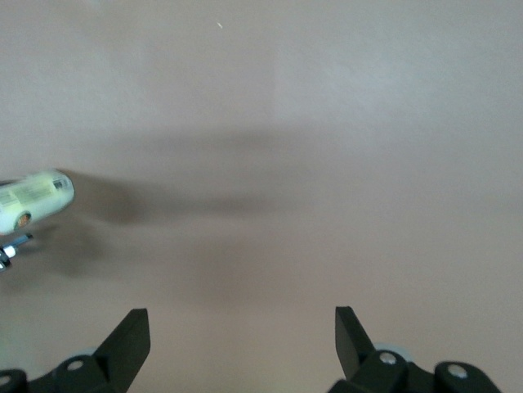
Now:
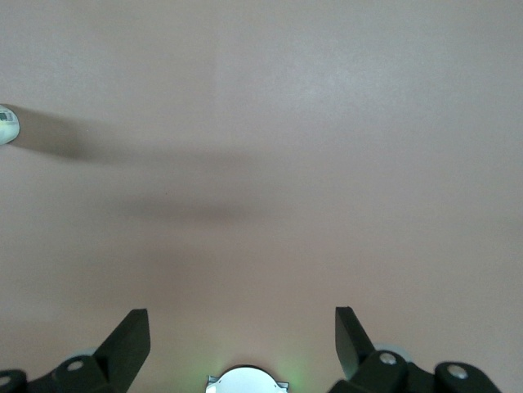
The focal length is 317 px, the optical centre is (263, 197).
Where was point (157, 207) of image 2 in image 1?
[214, 269]
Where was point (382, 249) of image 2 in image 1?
[477, 311]
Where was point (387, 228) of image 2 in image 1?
[483, 288]
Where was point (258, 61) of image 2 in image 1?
[322, 108]
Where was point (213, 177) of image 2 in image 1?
[275, 236]
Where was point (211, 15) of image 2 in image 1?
[266, 61]
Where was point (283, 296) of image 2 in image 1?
hidden
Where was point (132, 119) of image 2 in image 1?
[185, 179]
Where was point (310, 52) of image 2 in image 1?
[383, 93]
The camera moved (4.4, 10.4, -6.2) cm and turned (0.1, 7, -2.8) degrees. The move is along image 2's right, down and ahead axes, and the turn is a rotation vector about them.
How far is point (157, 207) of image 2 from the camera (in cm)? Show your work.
In image 1: (214, 269)
Lens distortion: small
With the camera's turn undone = (214, 269) rotated by (-0.1, -7, 2.8) degrees = (170, 268)
Parallax in y = 268 − 207 = 61 px
Pixels from centre = 268 − 197 = 71 px
Depth = (focal length × move down − pixels from centre × move ahead) / parallax = (317 × 10.4 − 71 × (-6.2)) / 61 = (3296.8 − (-440.2)) / 61 = 3737 / 61 = 61.3 cm
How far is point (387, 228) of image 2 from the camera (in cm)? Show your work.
In image 1: (483, 288)
Lens distortion: small
With the camera's turn undone = (483, 288) rotated by (-0.1, -7, 2.8) degrees = (426, 291)
Parallax in y = 291 − 228 = 63 px
Pixels from centre = 291 − 197 = 94 px
Depth = (focal length × move down − pixels from centre × move ahead) / parallax = (317 × 10.4 − 94 × (-6.2)) / 63 = (3296.8 − (-582.8)) / 63 = 3879.6 / 63 = 61.6 cm
